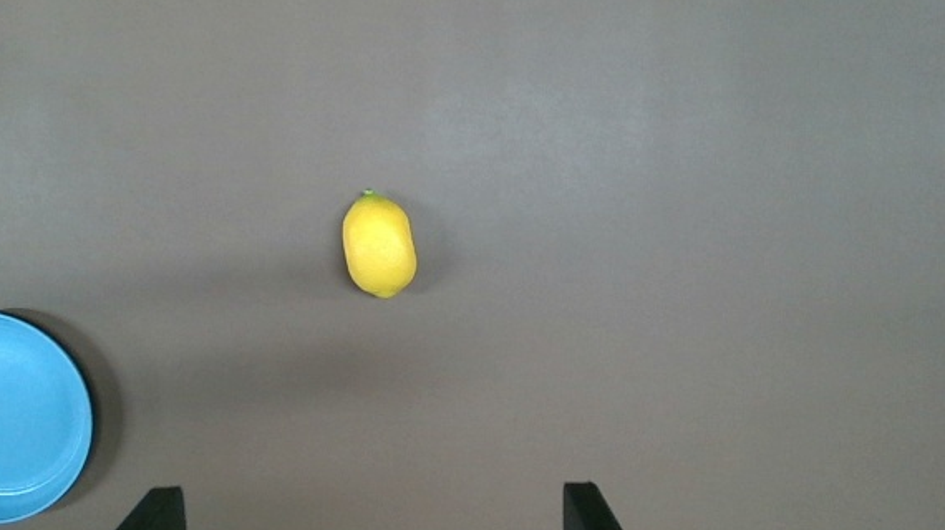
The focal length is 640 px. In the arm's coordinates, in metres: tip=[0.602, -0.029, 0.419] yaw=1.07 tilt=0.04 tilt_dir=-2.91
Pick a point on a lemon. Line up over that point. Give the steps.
Lemon: pixel (375, 231)
Going straight down, the gripper lands at: (415, 286)
Gap right in the picture ≈ -0.029 m
Gap up in the picture ≈ 0.054 m
Picture right, in the arm's axes = (cos(yaw), sin(yaw)) = (cos(1.07), sin(1.07)) = (0.480, 0.877)
Picture up, in the arm's axes = (-sin(yaw), cos(yaw)) = (-0.877, 0.480)
Move = gap right × picture right + gap up × picture up = -0.029 × (0.480, 0.877) + 0.054 × (-0.877, 0.480) = (-0.061, 0.000) m
New position = tip + move = (0.602, -0.029) + (-0.061, 0.000) = (0.541, -0.029) m
Length of the move = √((-0.061)² + 0.000²) = 0.061 m
Lined up to begin with (within 0.02 m)? 0.061 ≥ 0.02, so no
